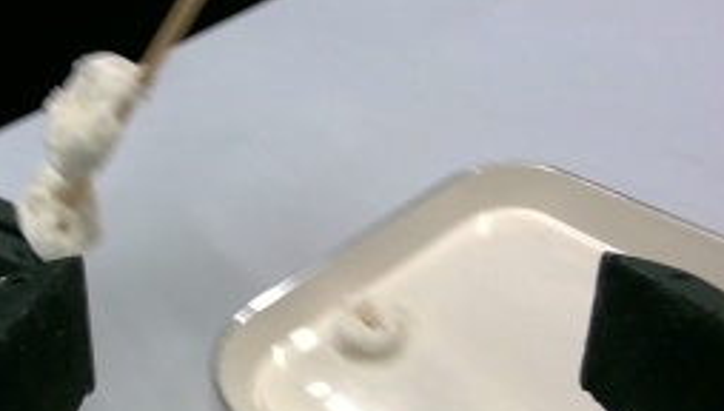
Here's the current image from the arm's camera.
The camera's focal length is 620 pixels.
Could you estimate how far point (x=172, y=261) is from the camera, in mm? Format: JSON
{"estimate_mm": 277}
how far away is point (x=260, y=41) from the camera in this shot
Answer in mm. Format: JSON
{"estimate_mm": 467}
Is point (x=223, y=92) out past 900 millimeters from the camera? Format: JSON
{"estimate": false}
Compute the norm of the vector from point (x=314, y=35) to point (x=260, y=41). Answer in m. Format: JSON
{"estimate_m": 0.044}
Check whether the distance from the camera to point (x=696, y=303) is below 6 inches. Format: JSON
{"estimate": true}
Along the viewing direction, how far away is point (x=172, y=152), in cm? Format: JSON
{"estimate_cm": 35.9}
